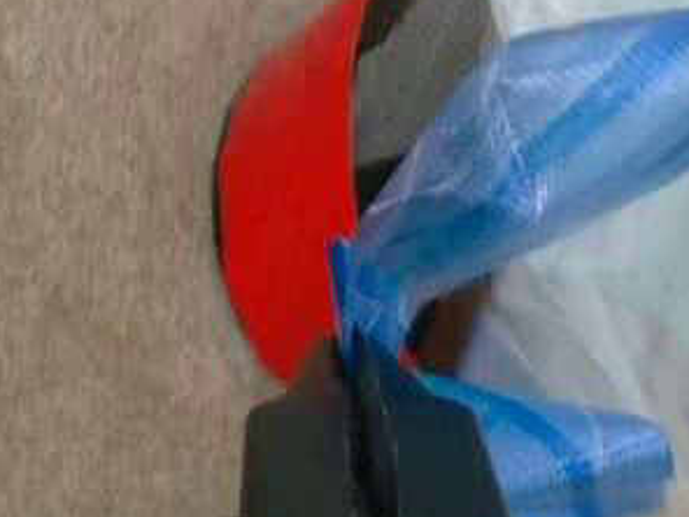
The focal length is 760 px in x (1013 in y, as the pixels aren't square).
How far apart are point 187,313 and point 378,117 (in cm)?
17.7

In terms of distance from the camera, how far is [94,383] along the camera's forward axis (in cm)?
41.4

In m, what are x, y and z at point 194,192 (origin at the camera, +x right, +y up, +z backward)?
(-0.092, 0.030, -0.464)

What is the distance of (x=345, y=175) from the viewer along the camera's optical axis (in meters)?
0.348

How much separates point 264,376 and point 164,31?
0.554 ft

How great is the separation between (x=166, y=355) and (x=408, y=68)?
0.675 feet

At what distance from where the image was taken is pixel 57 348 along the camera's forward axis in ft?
1.324

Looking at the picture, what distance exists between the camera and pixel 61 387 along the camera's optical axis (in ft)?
1.318

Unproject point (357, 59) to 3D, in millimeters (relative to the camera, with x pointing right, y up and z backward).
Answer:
(5, 65, -348)

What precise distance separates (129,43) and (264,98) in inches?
3.45

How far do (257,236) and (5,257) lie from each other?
13.5 cm

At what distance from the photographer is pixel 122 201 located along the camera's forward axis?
43.5 centimetres

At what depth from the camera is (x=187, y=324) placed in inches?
17.80

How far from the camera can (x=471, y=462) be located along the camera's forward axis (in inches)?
4.29

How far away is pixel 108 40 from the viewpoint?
17.30 inches

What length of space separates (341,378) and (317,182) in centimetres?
24.0

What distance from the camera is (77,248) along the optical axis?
416 millimetres

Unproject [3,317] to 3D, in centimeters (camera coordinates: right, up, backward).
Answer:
(-18.1, -2.3, -38.8)
